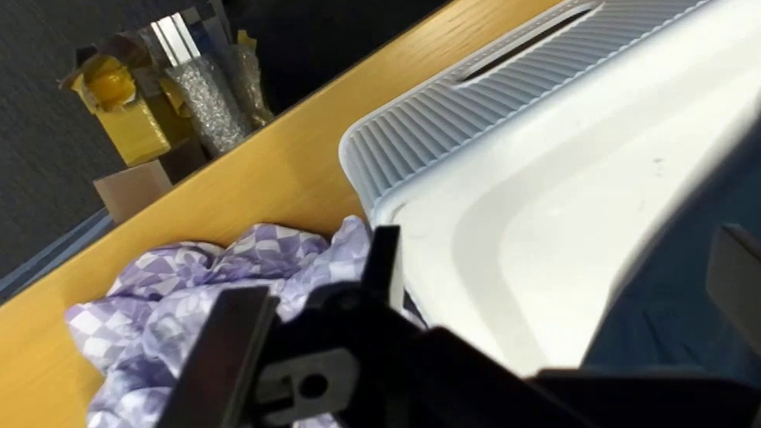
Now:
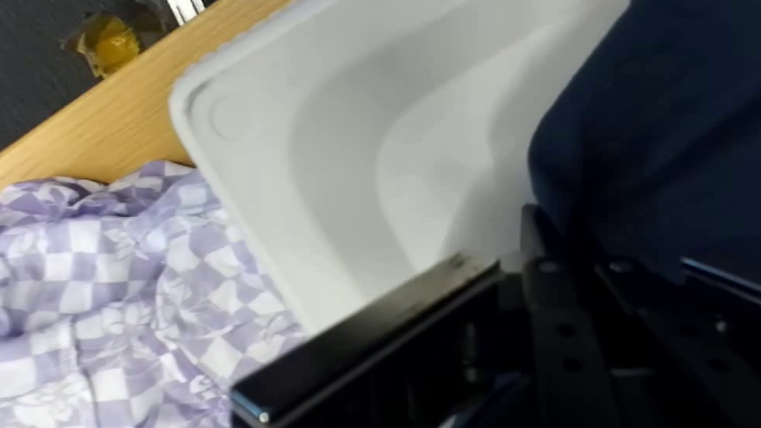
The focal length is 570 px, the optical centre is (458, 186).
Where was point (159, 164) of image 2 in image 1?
[270, 228]
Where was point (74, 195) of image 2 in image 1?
[203, 258]
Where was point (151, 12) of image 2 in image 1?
[139, 48]
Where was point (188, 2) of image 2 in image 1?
[179, 40]
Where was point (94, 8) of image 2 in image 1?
[46, 29]
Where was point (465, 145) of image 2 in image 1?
[561, 233]
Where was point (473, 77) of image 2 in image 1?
[567, 190]
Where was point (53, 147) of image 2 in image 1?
[170, 216]
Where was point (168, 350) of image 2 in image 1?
hidden
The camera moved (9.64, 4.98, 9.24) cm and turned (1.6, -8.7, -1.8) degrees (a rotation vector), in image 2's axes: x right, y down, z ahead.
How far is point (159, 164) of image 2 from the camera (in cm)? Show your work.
Match in image 1: (270, 228)
Lens distortion: small
With the camera's turn undone = (270, 228) rotated by (-1.6, 8.7, 1.8) degrees = (360, 238)
Disparity in x = 360 - 159 = 201 px
Pixels from centre = 360 - 458 = -98 px
Depth = (focal length × move right - pixels from centre × move ahead) / disparity = (570 × 9.64 - (-98) × 9.24) / 201 = (5494.8 - (-905.52)) / 201 = 6400.32 / 201 = 31.8 cm
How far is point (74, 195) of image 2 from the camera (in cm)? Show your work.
Match in image 1: (203, 258)
Lens distortion: small
With the camera's turn undone = (203, 258) rotated by (-1.6, 8.7, 1.8) degrees = (298, 264)
Disparity in x = 298 - 74 = 224 px
Pixels from centre = 298 - 458 = -160 px
Depth = (focal length × move right - pixels from centre × move ahead) / disparity = (570 × 9.64 - (-160) × 9.24) / 224 = (5494.8 - (-1478.4)) / 224 = 6973.2 / 224 = 31.1 cm
